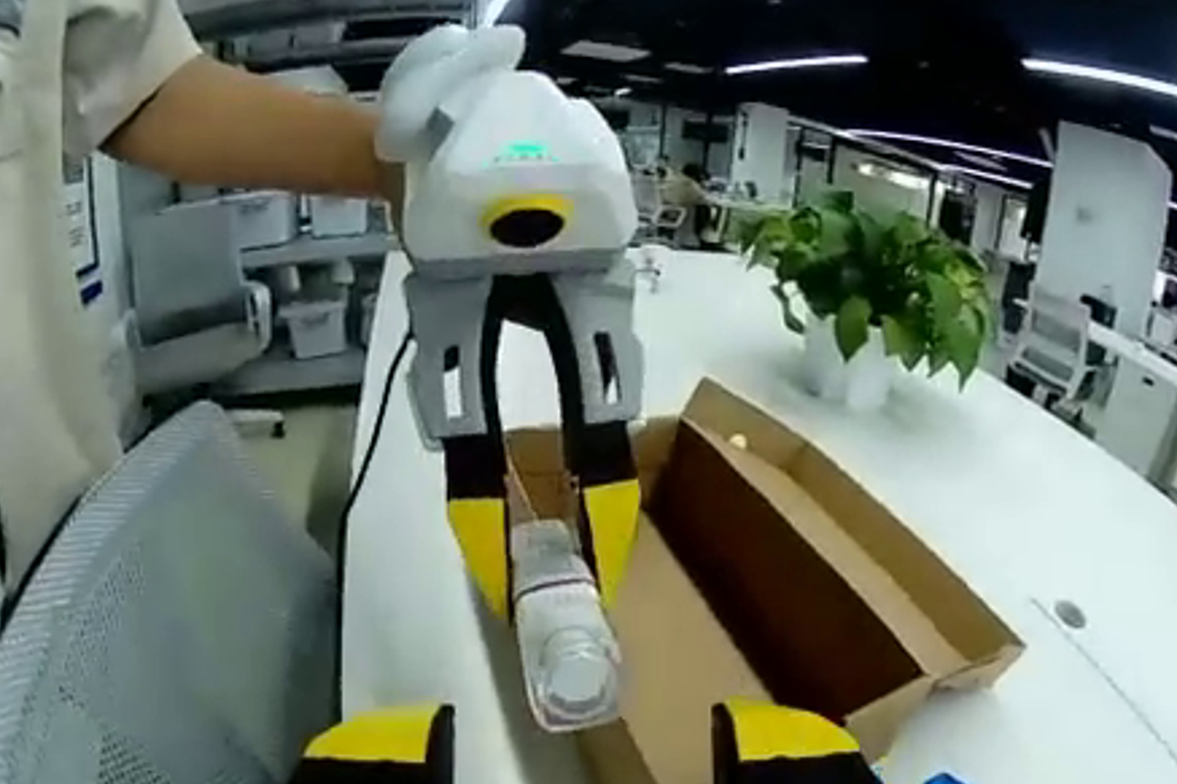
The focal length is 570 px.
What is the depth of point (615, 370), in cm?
20.7
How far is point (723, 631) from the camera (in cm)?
37.0
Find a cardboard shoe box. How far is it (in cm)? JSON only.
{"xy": [774, 583], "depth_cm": 34.7}
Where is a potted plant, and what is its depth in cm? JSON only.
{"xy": [892, 292], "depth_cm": 61.1}
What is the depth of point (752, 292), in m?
1.36
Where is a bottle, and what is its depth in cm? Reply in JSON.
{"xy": [569, 656], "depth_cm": 14.7}
